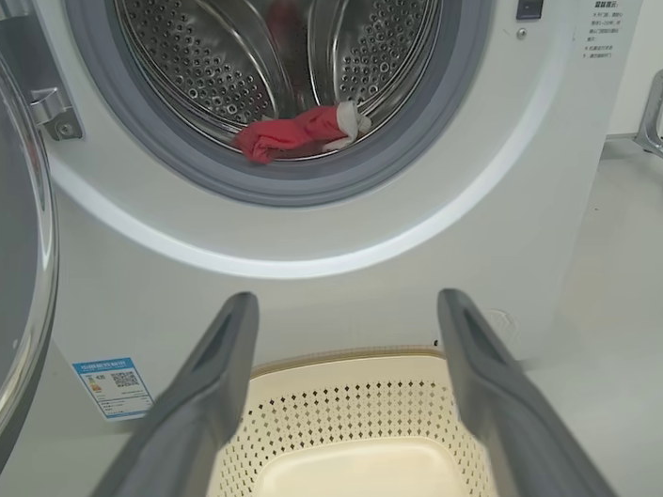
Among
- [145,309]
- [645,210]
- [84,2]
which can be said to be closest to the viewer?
[84,2]

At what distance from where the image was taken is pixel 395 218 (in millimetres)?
422

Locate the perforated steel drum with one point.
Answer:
(190, 54)

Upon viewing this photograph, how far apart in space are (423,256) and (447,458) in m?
0.214

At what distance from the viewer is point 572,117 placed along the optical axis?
0.362 metres

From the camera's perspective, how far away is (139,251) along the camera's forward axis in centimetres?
39.9

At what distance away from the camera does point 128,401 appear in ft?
1.760

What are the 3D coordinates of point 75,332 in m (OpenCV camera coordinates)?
(-0.257, 0.084, 0.461)

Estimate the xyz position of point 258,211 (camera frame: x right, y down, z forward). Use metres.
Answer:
(-0.063, -0.032, 0.402)

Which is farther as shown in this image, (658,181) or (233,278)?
(658,181)

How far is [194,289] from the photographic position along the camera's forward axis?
43.2 cm

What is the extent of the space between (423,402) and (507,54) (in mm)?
336

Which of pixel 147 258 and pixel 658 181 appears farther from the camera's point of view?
pixel 658 181

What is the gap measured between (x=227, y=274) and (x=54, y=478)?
0.932 feet

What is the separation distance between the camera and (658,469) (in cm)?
52.6

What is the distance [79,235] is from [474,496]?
41.5cm

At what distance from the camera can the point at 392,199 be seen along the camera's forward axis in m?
0.412

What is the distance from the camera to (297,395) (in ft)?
1.519
